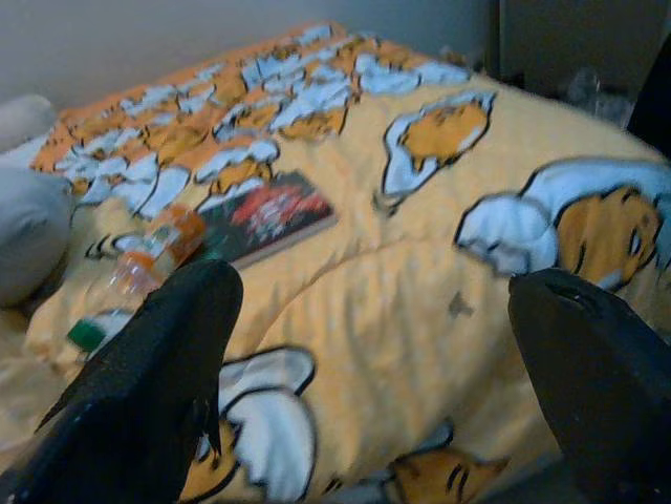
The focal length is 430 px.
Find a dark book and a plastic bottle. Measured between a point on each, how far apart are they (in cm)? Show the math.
Dark book: at (266, 219), depth ≈ 52.7 cm
Plastic bottle: at (115, 294), depth ≈ 46.5 cm
Offset in the image plane ≈ 17.5 cm
Depth offset = 52.7 − 46.5 = 6.2 cm
Straight-line distance = √(offset in the image plane² + depth offset²) = √(17.5² + 6.2²) = 18.6 cm
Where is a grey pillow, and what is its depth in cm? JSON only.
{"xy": [36, 200], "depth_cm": 45.3}
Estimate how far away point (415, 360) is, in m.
0.427
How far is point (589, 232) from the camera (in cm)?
43.8
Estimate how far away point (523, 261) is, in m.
0.426
